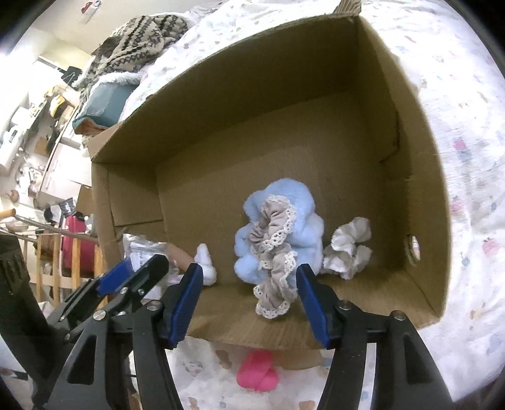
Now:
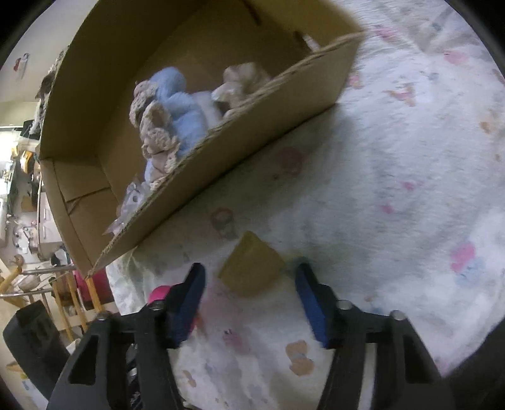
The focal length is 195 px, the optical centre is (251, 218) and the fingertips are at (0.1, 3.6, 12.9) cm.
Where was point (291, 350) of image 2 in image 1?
[302, 405]
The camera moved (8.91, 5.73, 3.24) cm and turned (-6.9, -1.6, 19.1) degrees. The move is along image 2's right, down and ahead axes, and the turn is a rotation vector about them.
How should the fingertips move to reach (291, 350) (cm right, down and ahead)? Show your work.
In image 1: (302, 405)
Lens distortion: too large to triangulate
Estimated depth ≈ 11.3 cm
Right of the camera ≈ 2.9 cm
Down from the camera ≈ 9.3 cm
Offset = (right, down, depth) − fingertips = (2.9, 9.3, 11.3) − (0.1, 3.6, 12.9) = (2.8, 5.7, -1.6) cm
Between the fingers? no
